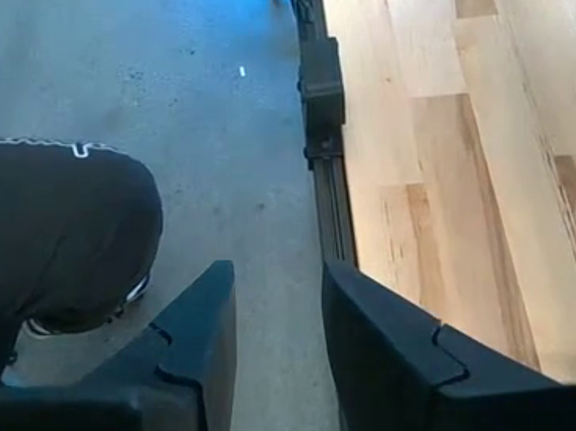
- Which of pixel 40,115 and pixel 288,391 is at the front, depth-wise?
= pixel 288,391
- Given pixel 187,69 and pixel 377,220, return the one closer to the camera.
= pixel 377,220
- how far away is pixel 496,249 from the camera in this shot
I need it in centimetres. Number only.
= 33
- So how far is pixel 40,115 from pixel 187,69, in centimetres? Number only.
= 44
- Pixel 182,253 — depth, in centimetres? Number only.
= 122
